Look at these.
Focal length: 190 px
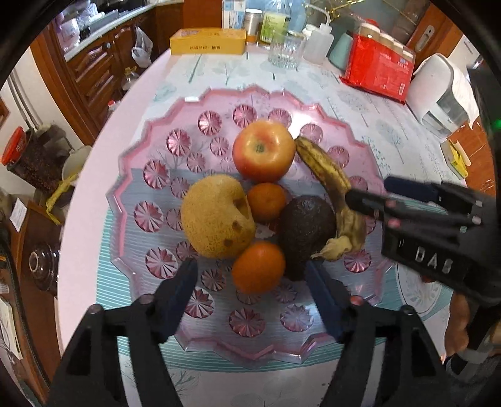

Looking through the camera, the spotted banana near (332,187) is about 18 centimeters away.
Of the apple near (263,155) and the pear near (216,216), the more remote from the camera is the apple.
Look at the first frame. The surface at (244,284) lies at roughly 14 centimeters from the camera.
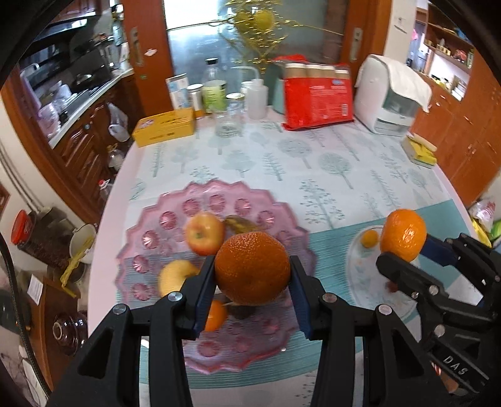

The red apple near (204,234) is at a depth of 26 centimeters.
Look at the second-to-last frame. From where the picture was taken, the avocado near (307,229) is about 16 centimeters away.
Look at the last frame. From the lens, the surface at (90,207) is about 93 centimeters away.
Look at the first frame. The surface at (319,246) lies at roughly 15 centimeters from the camera.
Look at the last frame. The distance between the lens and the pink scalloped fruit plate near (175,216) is 30 centimeters.
